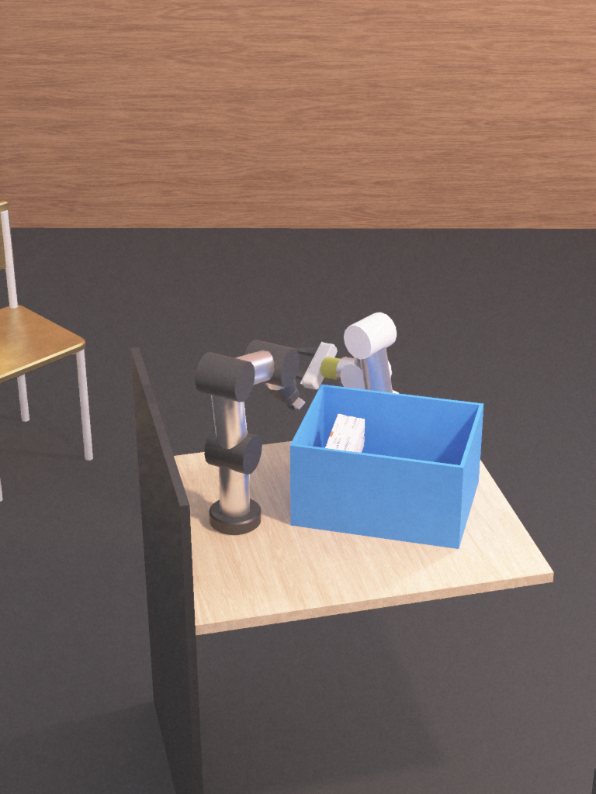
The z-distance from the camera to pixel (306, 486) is 11.8 feet.
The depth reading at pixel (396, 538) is 11.8 feet.
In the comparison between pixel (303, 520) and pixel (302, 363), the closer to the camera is pixel (303, 520).
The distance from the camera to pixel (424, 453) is 12.5 feet.
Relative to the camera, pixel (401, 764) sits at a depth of 13.4 feet.
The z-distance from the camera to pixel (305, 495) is 11.8 feet.
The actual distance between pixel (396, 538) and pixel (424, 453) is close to 1.0 feet.
